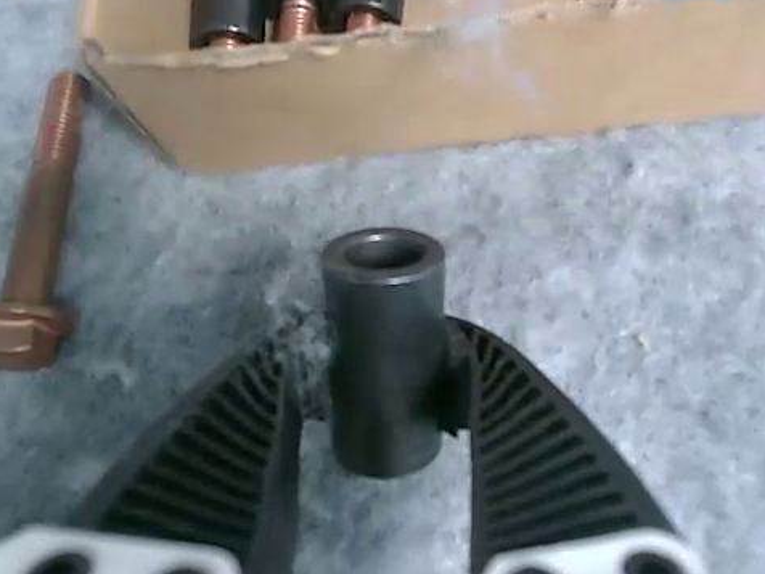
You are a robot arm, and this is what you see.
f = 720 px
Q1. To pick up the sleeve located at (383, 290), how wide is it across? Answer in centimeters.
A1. 1.8 centimeters

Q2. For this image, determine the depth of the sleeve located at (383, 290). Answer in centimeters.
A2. 10.1 centimeters

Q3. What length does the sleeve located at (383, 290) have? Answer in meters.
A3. 0.039 meters

